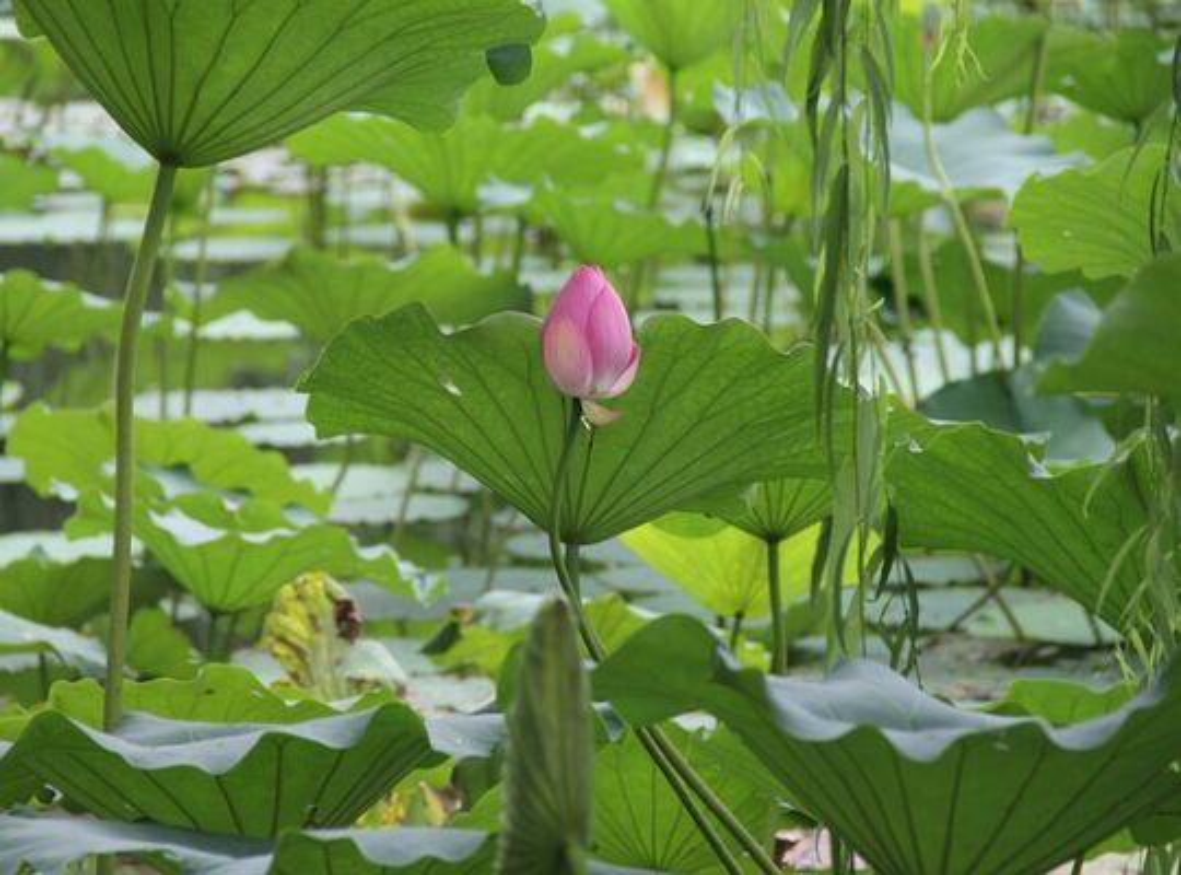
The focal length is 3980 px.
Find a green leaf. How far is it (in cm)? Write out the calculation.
Pixel: (521, 412)
Edges: (302, 386), (840, 425)
Span in the image = sqrt((840 - 302)^2 + (425 - 386)^2) = 539 px
True span ≈ 36.7 cm
Distance = focal length * true span / span in the image = 3980 * 36.7 / 539 = 271.0 cm
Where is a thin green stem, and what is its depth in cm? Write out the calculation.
Pixel: (130, 445)
Edges: (108, 729), (160, 165)
Span in the image = sqrt((160 - 108)^2 + (729 - 165)^2) = 566 px
True span ≈ 40.3 cm
Distance = focal length * true span / span in the image = 3980 * 40.3 / 566 = 283.4 cm
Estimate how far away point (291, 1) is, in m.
2.753
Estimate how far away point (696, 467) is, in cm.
272.9
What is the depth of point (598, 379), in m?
2.552
